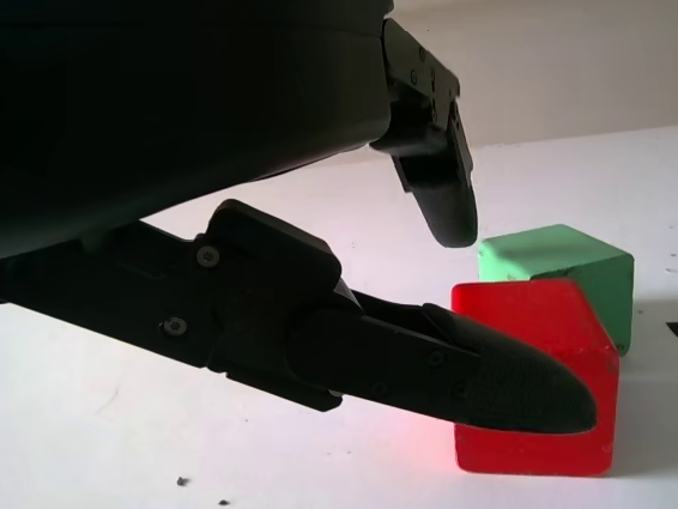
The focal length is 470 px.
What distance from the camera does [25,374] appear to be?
268 mm

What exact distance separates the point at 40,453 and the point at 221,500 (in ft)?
0.31

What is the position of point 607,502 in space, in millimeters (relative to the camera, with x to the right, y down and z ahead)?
(83, 76, 145)

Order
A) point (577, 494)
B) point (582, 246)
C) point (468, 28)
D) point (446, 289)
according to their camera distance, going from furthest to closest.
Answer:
point (468, 28)
point (446, 289)
point (582, 246)
point (577, 494)

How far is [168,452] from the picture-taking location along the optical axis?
195 millimetres

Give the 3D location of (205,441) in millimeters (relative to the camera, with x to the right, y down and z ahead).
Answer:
(-55, 77, 197)

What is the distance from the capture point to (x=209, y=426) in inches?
8.09

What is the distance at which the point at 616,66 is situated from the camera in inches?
21.50

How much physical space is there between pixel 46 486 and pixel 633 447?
0.22 m

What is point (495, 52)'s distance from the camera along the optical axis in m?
0.58

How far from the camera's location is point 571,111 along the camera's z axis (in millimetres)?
573

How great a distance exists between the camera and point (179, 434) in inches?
8.05

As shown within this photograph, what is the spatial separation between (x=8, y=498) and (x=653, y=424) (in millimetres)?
243

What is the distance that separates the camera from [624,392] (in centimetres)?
18.5

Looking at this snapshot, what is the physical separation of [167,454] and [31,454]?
0.06 meters

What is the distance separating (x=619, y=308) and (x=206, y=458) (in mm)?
184

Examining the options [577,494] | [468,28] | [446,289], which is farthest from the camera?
[468,28]

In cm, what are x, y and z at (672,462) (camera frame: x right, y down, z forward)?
(10.9, 6.8, 15.3)

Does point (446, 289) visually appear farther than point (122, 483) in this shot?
Yes

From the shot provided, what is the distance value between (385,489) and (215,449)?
0.236 feet

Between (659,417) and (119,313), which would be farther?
(659,417)

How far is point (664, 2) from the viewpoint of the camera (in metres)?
0.52

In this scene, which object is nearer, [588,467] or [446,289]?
[588,467]
